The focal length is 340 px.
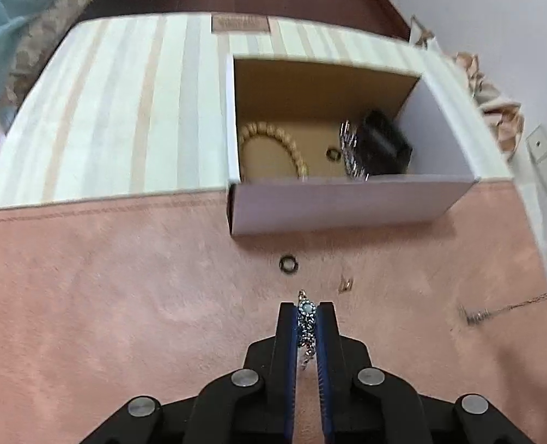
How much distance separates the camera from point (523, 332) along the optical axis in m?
0.24

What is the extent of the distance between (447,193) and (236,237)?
0.16m

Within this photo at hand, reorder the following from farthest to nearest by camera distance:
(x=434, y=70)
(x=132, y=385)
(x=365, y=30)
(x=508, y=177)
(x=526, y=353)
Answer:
(x=365, y=30) > (x=434, y=70) > (x=508, y=177) > (x=526, y=353) > (x=132, y=385)

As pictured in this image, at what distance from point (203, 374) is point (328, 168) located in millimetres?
191

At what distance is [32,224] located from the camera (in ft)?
0.72

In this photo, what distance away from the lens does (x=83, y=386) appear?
17.7 cm

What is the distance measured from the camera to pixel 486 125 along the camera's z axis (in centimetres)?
36.5

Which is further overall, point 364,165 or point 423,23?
point 423,23

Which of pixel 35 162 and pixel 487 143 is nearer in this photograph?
pixel 35 162

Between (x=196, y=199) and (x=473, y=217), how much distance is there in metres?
0.26

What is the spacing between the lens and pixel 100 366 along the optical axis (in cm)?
18.6

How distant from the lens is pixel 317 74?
0.26 metres

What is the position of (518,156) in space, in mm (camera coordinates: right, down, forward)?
(637, -175, 691)

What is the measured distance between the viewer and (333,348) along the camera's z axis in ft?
0.28

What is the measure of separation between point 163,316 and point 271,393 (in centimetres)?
15.8

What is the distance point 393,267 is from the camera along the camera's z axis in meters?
0.25

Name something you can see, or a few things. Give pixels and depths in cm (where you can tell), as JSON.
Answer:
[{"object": "striped mat", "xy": [127, 105], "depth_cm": 28.6}, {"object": "small earring", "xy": [346, 285], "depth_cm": 23.7}, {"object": "small ring", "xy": [333, 153]}, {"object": "pink rug", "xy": [111, 318], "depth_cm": 20.2}, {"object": "beaded bracelet", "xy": [272, 146]}, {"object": "dark ring", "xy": [288, 263]}]

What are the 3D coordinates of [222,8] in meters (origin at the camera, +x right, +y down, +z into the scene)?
(-0.228, -0.875, 1.168)
